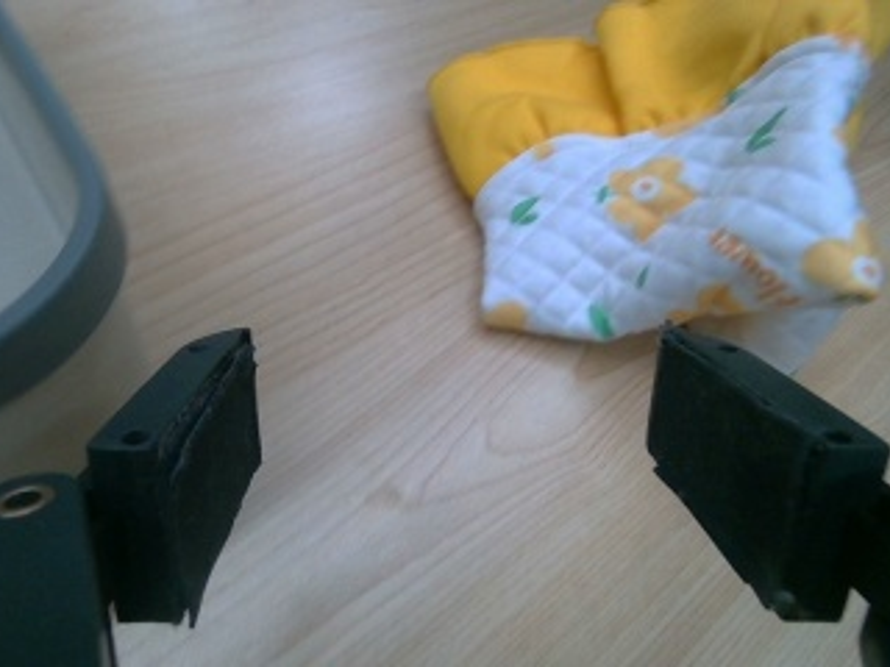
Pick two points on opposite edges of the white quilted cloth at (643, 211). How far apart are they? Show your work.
True size ~ 11.2 cm
Endpoints: (480, 220), (857, 200)
Size in pixels = sqrt((857 - 480)**2 + (220 - 200)**2) = 378 px
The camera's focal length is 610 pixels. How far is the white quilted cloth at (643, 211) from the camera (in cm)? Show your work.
Distance from the camera = focal length * true size / size in pixels = 610 * 11.2 / 378 = 18.1 cm
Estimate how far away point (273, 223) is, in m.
0.23
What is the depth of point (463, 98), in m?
0.24
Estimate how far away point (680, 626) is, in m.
0.16
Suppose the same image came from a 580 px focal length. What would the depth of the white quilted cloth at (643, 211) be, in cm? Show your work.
Distance from the camera = focal length * true size / size in pixels = 580 * 11.2 / 378 = 17.2 cm
